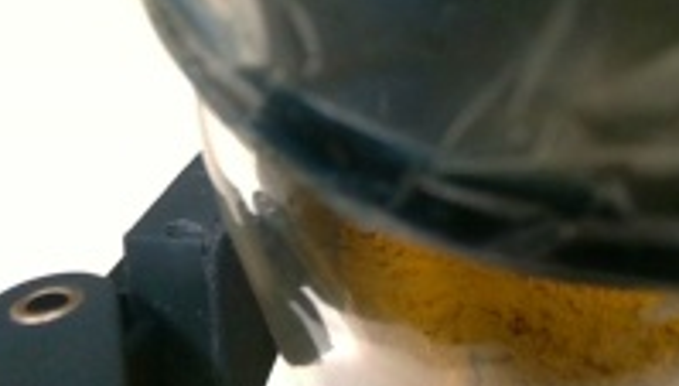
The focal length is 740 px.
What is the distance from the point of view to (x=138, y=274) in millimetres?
76

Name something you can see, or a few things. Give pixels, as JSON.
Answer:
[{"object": "jar", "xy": [626, 42]}]

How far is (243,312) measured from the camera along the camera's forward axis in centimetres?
8.1

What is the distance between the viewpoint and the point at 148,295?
0.076 m

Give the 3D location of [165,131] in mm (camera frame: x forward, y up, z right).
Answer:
(189, 15, -41)

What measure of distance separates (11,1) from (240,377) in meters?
0.175

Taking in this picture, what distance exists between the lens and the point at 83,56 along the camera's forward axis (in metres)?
0.205

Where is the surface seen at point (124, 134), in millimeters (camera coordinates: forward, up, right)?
(188, 15, -51)

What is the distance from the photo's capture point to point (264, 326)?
0.281 ft

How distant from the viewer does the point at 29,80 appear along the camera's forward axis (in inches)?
7.93

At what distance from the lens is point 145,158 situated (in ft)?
0.605

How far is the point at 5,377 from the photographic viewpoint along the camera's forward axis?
63 mm
